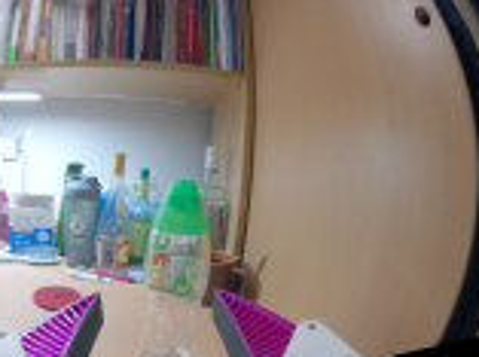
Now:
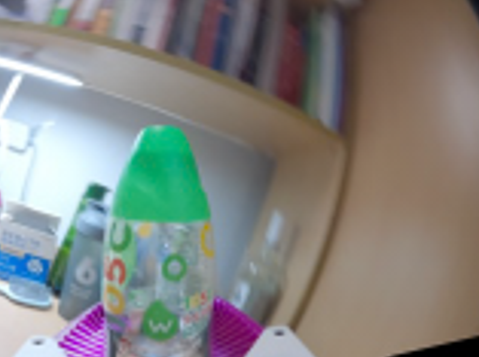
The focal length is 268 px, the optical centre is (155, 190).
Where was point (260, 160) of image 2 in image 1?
[205, 111]
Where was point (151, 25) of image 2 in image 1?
[77, 40]
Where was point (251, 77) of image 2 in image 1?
[159, 54]
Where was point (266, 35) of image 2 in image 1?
[163, 17]
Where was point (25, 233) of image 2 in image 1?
[30, 213]
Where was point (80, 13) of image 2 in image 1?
[26, 47]
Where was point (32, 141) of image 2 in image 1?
[19, 149]
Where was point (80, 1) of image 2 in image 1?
[24, 37]
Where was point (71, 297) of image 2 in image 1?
[72, 247]
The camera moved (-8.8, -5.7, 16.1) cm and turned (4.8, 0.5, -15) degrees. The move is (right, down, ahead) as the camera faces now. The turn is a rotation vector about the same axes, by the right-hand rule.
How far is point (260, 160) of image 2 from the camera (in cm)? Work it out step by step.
Same point in image 1: (205, 111)
Lens distortion: too large to triangulate
Depth by eye ≈ 73.3 cm
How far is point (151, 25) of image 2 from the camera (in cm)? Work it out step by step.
Same point in image 1: (77, 40)
Lens distortion: too large to triangulate
Depth by eye ≈ 39.4 cm
